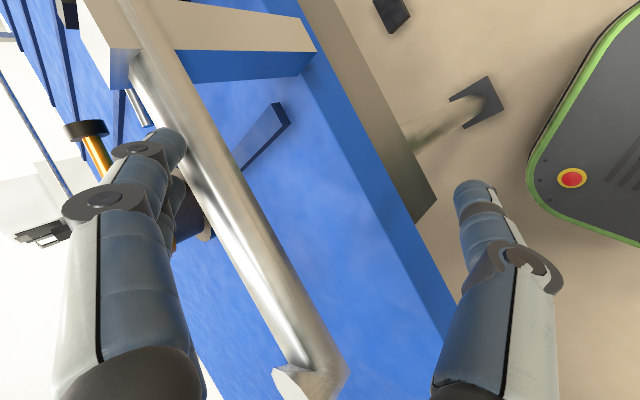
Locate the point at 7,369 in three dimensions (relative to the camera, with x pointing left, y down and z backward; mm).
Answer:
(3701, 2007, -3029)

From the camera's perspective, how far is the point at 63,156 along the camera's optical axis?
390.6cm

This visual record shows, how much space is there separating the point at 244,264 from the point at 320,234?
0.168 metres

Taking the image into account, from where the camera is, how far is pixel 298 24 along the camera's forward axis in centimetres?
20.1

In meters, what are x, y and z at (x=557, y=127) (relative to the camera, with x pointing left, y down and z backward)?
(-0.525, -0.160, -0.565)

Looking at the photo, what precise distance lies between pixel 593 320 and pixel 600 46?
900mm

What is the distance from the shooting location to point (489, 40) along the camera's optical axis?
77.6 cm

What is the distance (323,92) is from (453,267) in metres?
1.151

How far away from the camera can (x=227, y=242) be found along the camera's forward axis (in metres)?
0.130

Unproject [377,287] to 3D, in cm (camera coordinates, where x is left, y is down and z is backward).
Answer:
(-5.9, 9.0, -26.4)

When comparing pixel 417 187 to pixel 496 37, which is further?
pixel 496 37

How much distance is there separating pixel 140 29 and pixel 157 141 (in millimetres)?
64

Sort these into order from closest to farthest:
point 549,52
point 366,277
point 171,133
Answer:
point 171,133 → point 366,277 → point 549,52

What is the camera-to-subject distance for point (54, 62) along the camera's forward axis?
870mm

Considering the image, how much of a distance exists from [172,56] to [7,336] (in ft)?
16.598

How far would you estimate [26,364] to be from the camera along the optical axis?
122.98 inches

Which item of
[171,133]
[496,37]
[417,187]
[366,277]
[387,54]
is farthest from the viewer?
[387,54]

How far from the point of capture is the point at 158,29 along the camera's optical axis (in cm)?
12.7

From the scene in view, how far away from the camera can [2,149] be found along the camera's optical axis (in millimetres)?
3535

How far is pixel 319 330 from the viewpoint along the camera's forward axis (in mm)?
130

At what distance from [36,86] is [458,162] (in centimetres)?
596.9

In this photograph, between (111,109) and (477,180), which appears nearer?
(477,180)
